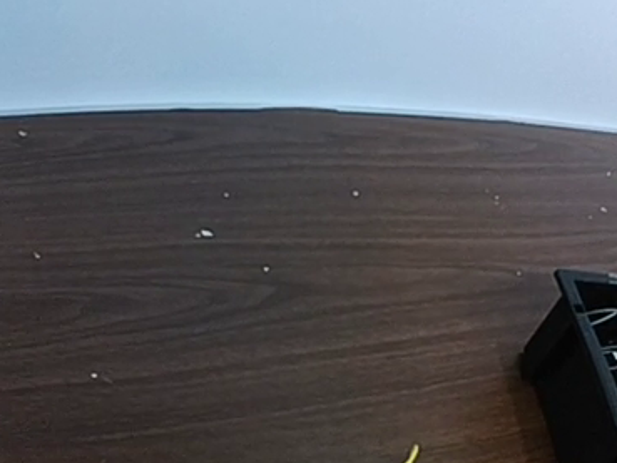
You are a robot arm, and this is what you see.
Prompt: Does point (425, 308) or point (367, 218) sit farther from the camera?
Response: point (367, 218)

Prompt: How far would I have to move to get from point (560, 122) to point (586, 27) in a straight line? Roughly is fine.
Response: 15 cm

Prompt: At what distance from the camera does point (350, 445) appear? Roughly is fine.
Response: 31 cm

